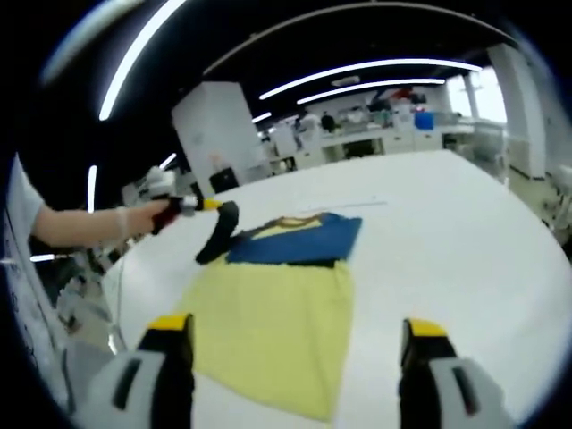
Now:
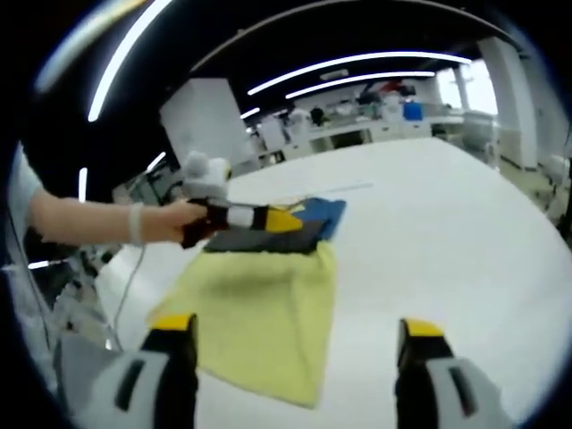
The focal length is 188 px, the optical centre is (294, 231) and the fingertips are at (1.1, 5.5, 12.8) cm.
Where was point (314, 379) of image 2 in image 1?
[329, 394]
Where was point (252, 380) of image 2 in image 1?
[265, 391]
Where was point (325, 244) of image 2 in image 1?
[343, 263]
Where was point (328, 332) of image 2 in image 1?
[345, 349]
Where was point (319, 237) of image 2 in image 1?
[336, 255]
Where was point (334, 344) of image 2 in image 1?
[350, 360]
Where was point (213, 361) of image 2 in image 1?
[222, 370]
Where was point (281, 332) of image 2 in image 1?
[296, 346]
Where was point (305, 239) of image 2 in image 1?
[322, 256]
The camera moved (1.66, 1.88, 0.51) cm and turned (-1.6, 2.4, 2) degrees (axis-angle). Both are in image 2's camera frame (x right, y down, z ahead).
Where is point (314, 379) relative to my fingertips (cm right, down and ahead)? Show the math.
Same point in image 1: (329, 394)
Lens distortion: too large to triangulate
Estimated depth ≈ 13.8 cm
Right of the camera ≈ 1.8 cm
Down from the camera ≈ 14.2 cm
From the fingertips = (right, down, depth) - fingertips = (1.8, 14.2, 13.8) - (1.1, 5.5, 12.8) = (0.7, 8.7, 1.0) cm
Between the fingers? no
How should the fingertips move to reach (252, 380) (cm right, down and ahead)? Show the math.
Same point in image 1: (265, 391)
Lens distortion: too large to triangulate
Estimated depth ≈ 15.1 cm
Right of the camera ≈ -4.5 cm
Down from the camera ≈ 16.0 cm
From the fingertips = (right, down, depth) - fingertips = (-4.5, 16.0, 15.1) - (1.1, 5.5, 12.8) = (-5.6, 10.5, 2.3) cm
Between the fingers? no
